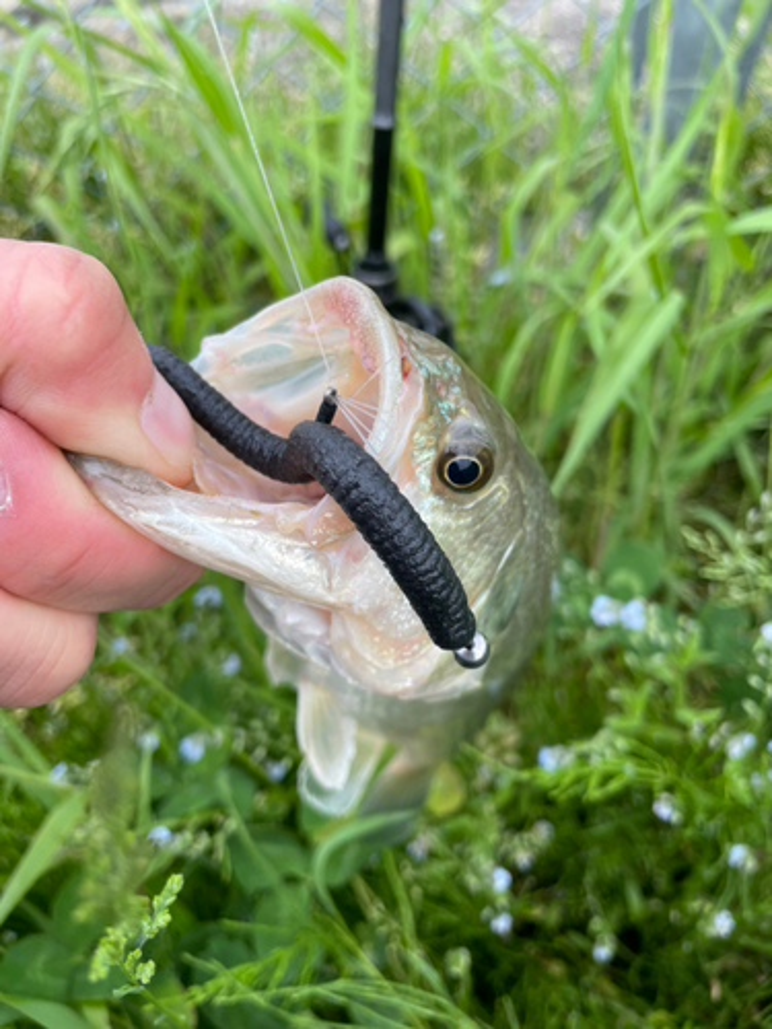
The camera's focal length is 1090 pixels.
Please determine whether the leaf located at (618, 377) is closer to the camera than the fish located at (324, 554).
No.
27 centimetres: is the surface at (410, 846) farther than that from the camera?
Yes.
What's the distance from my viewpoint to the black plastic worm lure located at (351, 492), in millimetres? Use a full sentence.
From the viewpoint of this photo, the black plastic worm lure located at (351, 492) is 208 millimetres away.
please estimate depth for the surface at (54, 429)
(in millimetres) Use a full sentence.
The surface at (54, 429) is at a depth of 225 millimetres.
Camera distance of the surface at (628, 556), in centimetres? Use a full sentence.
In this image, the depth of the surface at (628, 556) is roughly 40.9 centimetres.
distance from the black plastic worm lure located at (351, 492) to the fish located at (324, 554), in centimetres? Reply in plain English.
Straight-line distance, the black plastic worm lure located at (351, 492) to the fish located at (324, 554): 3.2 centimetres.
